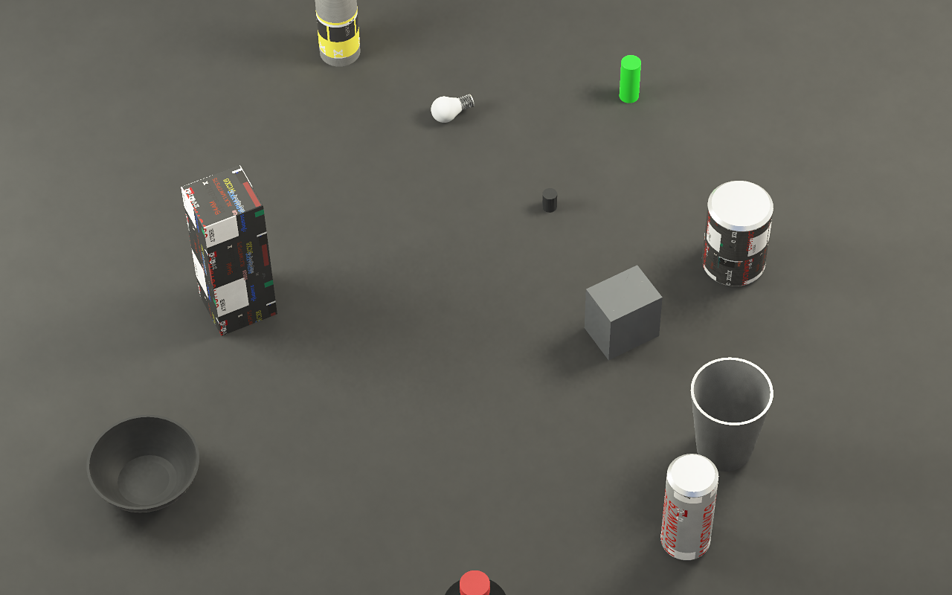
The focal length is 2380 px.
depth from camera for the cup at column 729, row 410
The depth is 8.6 feet.
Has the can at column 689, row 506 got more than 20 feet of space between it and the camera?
No
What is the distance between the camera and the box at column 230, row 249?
It's roughly 8.6 feet from the lens.
